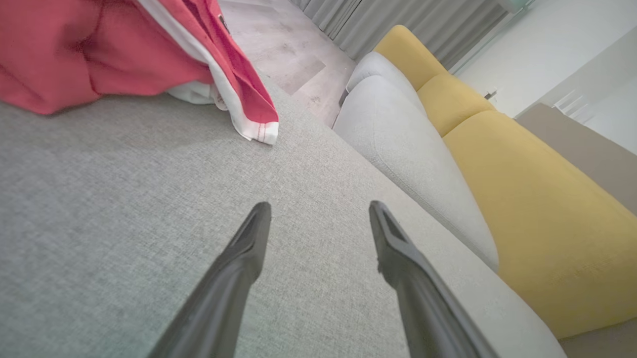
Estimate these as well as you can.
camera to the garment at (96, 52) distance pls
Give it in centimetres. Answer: 14.6 cm.
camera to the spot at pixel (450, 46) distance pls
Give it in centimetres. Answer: 314.9 cm.
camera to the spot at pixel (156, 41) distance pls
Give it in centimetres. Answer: 16.1 cm.
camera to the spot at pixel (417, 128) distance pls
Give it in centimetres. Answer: 92.9 cm.
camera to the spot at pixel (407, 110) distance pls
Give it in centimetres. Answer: 106.3 cm.
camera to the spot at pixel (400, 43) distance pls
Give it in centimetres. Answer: 247.8 cm.
